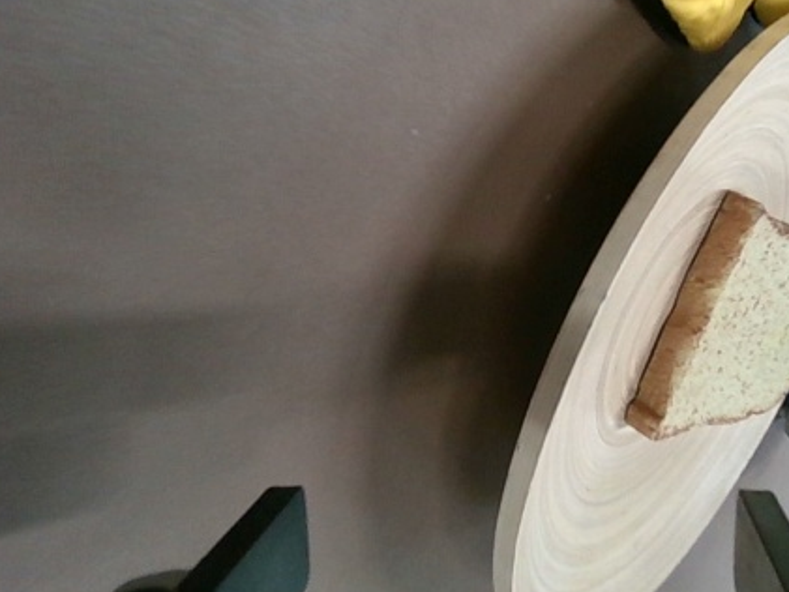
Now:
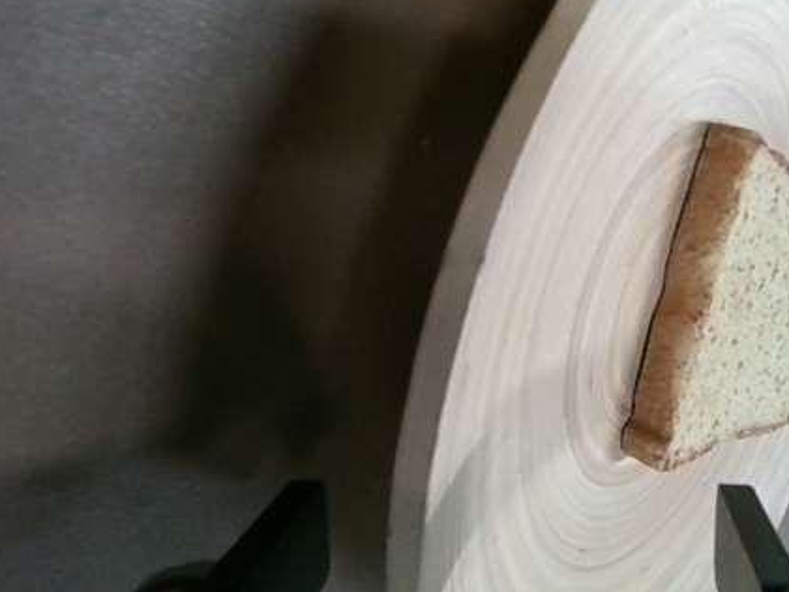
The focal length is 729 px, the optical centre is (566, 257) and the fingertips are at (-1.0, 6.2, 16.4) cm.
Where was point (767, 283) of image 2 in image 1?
[749, 312]
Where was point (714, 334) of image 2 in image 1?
[706, 345]
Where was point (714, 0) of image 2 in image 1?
[751, 113]
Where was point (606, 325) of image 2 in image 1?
[633, 329]
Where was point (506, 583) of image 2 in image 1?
[546, 502]
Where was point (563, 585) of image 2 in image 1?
[574, 512]
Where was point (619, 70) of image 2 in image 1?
[682, 165]
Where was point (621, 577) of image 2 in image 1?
[609, 514]
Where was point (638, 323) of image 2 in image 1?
[652, 329]
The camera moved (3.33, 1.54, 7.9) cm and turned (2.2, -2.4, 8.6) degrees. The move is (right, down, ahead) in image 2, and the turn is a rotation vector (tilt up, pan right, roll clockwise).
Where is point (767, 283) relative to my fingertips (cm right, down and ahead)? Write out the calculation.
Same point in image 1: (749, 312)
Lens distortion: small
Without the rotation = (749, 312) rotated by (-2.2, 2.4, -8.6) degrees = (791, 310)
Shift in y = 310 - 283 = 27 px
Pixels from centre = 310 - 257 = 53 px
Depth = (focal length · move down - pixels from centre · move ahead) / shift = (729 · 1.54 - 53 · 7.9) / 27 = (1122.66 - 418.7) / 27 = 703.96 / 27 = 26.1 cm
Right of the camera = (x - centre x) · depth / focal length = (767 - 566) · 26.1 / 729 = 7.2 cm
Down from the camera = (y - centre y) · depth / focal length = (283 - 257) · 26.1 / 729 = 0.9 cm
From the fingertips = (right, down, depth) - fingertips = (7.2, 0.9, 26.1) - (-1.0, 6.2, 16.4) = (8.2, -5.3, 9.7) cm
Is that point where the fingertips would close? no
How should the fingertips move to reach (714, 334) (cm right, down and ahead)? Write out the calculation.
Same point in image 1: (706, 345)
Lens distortion: small
Without the rotation = (706, 345) rotated by (-2.2, 2.4, -8.6) degrees = (753, 350)
Shift in x = 753 - 714 = 39 px
Pixels from centre = 753 - 566 = 187 px
Depth = (focal length · move right - pixels from centre · move ahead) / shift = (729 · 3.33 - 187 · 7.9) / 39 = (2427.57 - 1477.3) / 39 = 950.27 / 39 = 24.4 cm
Right of the camera = (x - centre x) · depth / focal length = (714 - 566) · 24.4 / 729 = 5.0 cm
Down from the camera = (y - centre y) · depth / focal length = (334 - 257) · 24.4 / 729 = 2.6 cm
From the fingertips = (right, down, depth) - fingertips = (5.0, 2.6, 24.4) - (-1.0, 6.2, 16.4) = (6.0, -3.6, 8.0) cm
Is that point where the fingertips would close? no
